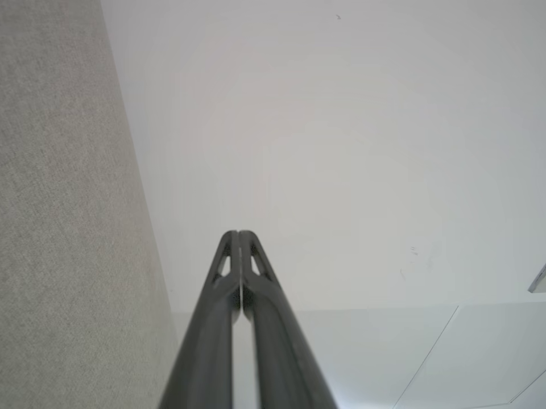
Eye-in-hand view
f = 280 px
Please identify which of the point at (198, 157) and the point at (120, 276) is nearest the camera. -> the point at (120, 276)
Please identify which of the point at (134, 50) and the point at (27, 348) is nearest the camera. -> the point at (27, 348)
Please identify which of the point at (61, 337) and the point at (112, 127) is nearest the camera. -> the point at (61, 337)
Distance of the point at (16, 67) from the lens in millimeters? A rough figure will do. -> 158 mm
Quick check: how far is the point at (198, 157) from the point at (120, 276) in millimeters? A rough figure will do. -> 329 mm
